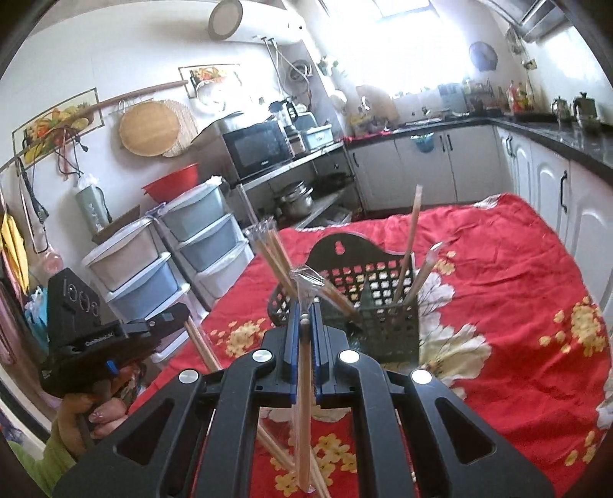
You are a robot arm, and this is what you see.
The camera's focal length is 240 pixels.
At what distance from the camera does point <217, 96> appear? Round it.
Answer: ~1.3 m
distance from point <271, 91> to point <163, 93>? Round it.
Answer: ~1.0 m
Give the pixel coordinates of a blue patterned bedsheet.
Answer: not in frame
